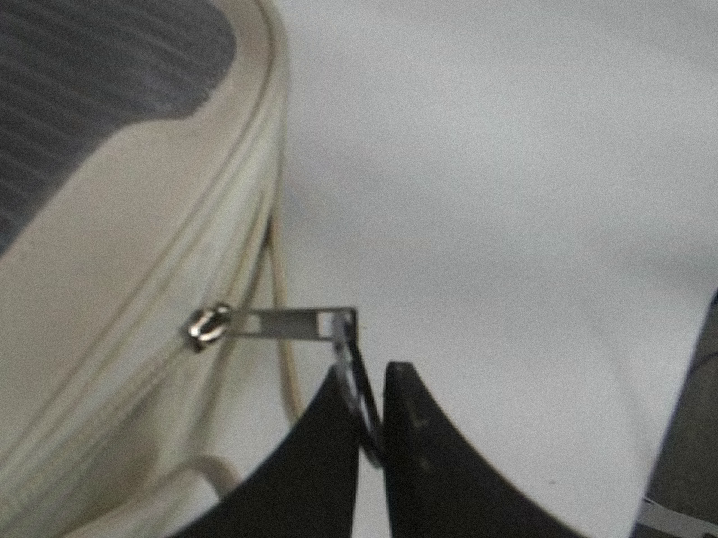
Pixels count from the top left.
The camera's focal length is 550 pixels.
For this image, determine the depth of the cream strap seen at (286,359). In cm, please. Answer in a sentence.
The photo places the cream strap seen at (286,359) at a depth of 23.8 cm.

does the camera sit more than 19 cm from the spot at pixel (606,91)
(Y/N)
Y

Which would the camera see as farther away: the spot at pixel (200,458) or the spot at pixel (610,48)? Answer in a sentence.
Between the spot at pixel (200,458) and the spot at pixel (610,48), the object deeper in the scene is the spot at pixel (610,48).

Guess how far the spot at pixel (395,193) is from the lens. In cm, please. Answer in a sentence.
From where the picture was taken, the spot at pixel (395,193) is about 27.8 cm away.

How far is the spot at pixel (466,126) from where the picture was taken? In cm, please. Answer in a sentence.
The camera sees the spot at pixel (466,126) at a depth of 30.0 cm.

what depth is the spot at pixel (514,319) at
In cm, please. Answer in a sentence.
The camera is separated from the spot at pixel (514,319) by 25.3 cm.

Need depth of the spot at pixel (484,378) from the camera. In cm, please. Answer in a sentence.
The depth at the spot at pixel (484,378) is 24.1 cm.

